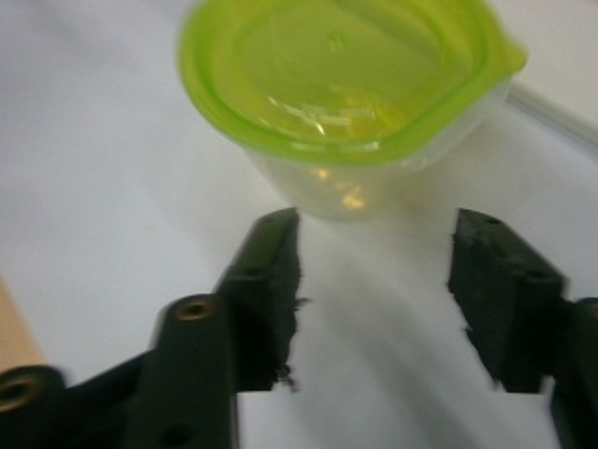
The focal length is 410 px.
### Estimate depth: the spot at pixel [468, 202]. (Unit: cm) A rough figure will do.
The camera is 16 centimeters from the spot at pixel [468, 202].

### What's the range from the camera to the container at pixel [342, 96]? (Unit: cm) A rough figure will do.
The container at pixel [342, 96] sits about 13 centimeters away.

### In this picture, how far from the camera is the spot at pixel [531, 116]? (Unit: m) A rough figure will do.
That's 0.18 meters.

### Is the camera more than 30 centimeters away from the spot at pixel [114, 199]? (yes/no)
No

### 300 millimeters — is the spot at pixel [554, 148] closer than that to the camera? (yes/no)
Yes

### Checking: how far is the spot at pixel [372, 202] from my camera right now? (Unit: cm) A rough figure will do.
About 17 centimeters from the camera.

